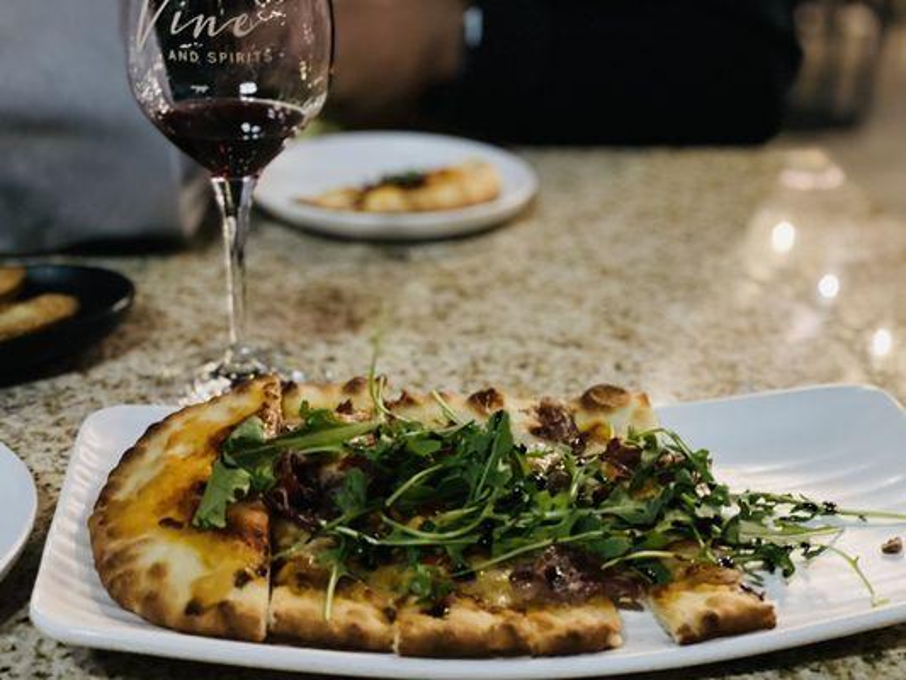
### Estimate the camera's range to the white round plate seen at 376,164. Report lengths in centimetres. Roughly is fine.
Its depth is about 105 cm.

### Sanity check: how long is the white round plate seen at 376,164 really in centimetres? Roughly is fine.
Estimated 17 cm.

